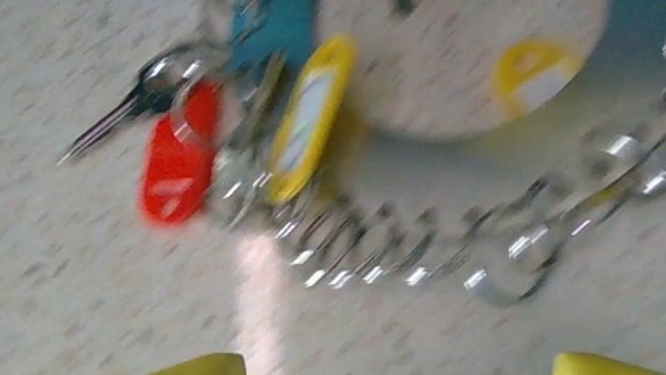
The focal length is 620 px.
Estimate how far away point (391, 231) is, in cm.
16.6
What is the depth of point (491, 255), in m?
0.16
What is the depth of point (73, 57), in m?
0.21
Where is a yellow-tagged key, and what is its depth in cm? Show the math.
Location: (302, 134)
Endpoints: (276, 202), (341, 35)
Size in pixels = √((341 − 276)² + (202 − 35)²) = 179 px
Actual size ≈ 5.0 cm
Depth = focal length × actual size / size in pixels = 620 × 5.0 / 179 = 17.3 cm
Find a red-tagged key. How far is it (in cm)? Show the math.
Location: (180, 162)
Endpoints: (168, 224), (194, 90)
Size in pixels = √((194 − 168)² + (224 − 90)²) = 136 px
Actual size ≈ 4.3 cm
Depth = focal length × actual size / size in pixels = 620 × 4.3 / 136 = 19.6 cm
